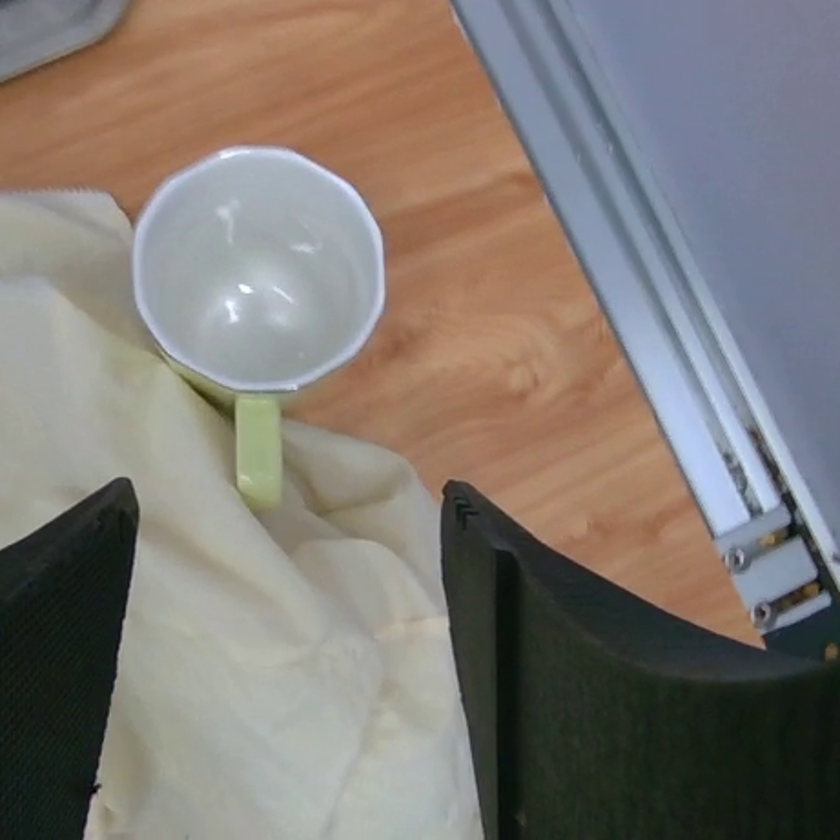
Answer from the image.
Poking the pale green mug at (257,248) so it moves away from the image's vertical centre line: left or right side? Right
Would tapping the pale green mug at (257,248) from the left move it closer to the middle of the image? Yes
